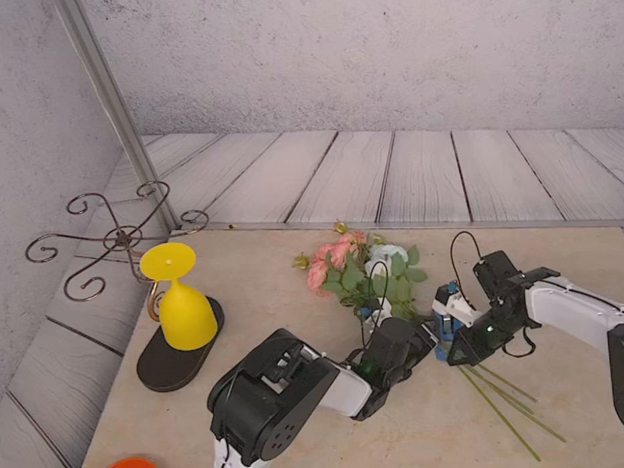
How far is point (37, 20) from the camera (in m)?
0.809
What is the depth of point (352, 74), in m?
0.989
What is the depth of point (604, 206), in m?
1.244
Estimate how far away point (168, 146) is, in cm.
110.7
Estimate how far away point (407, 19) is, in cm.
91.0
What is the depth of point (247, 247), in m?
1.216
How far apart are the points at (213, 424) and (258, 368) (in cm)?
7.8
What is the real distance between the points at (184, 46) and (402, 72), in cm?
41.1
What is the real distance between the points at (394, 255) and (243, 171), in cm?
40.6
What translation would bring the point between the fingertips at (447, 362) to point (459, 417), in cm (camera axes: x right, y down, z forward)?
1.9, 9.9, -1.3
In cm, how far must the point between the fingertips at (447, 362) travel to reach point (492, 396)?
10.3
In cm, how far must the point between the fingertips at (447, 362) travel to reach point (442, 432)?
12.4
